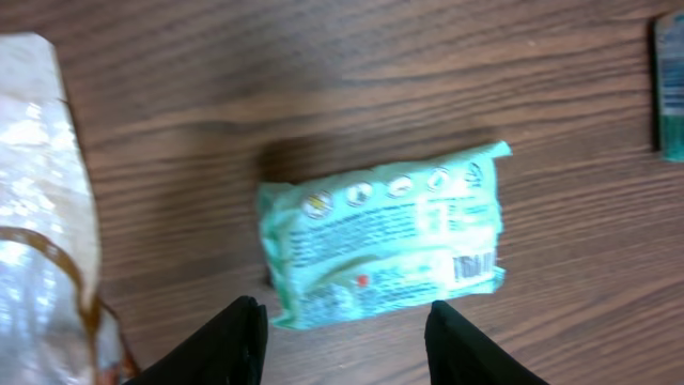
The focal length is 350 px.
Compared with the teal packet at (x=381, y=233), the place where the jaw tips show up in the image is lower.
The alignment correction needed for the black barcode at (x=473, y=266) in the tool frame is 6.5 cm to the right and 3.6 cm down.
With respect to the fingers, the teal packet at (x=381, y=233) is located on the right.
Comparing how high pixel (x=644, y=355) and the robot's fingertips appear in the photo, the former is lower.
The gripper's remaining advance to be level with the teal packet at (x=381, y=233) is 6.4 cm.
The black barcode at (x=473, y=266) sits 17.1 cm from the camera.
